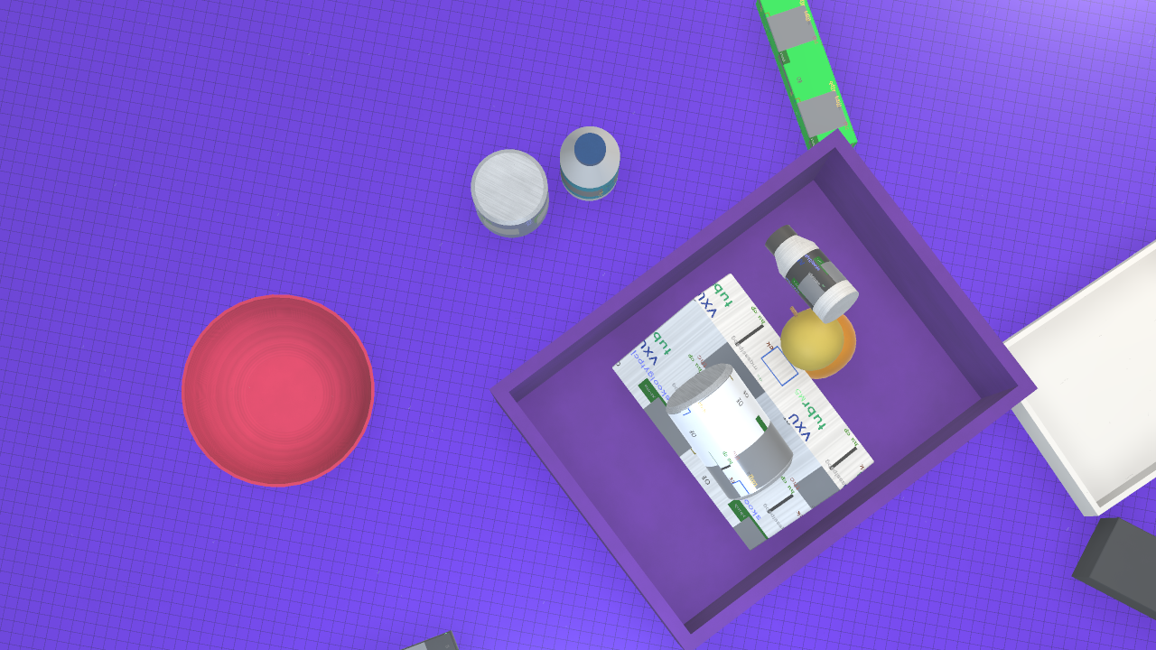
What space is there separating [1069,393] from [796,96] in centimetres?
40.2

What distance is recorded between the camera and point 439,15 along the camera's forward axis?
8.534 feet

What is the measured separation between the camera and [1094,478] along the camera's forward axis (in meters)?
2.56

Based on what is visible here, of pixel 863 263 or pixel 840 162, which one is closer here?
pixel 840 162

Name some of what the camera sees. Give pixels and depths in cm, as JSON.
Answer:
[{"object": "can", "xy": [510, 193], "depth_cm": 247.5}]

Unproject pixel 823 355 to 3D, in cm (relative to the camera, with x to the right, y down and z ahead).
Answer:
(22.8, 2.8, 240.2)

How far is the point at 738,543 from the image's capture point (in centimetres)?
255.4

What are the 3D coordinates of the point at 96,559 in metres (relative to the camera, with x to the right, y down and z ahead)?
(-0.477, 0.232, 2.556)

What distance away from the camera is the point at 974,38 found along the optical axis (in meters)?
2.60

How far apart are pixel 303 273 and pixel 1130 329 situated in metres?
0.83

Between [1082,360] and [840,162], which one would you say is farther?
[1082,360]

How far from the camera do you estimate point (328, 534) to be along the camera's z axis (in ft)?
8.39

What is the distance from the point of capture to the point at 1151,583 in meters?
2.46

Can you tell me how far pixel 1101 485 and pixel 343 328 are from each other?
0.77m

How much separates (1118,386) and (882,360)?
0.774 feet

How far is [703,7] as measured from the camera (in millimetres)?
2602

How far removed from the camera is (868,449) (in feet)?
8.41

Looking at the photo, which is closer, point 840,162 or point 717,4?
point 840,162
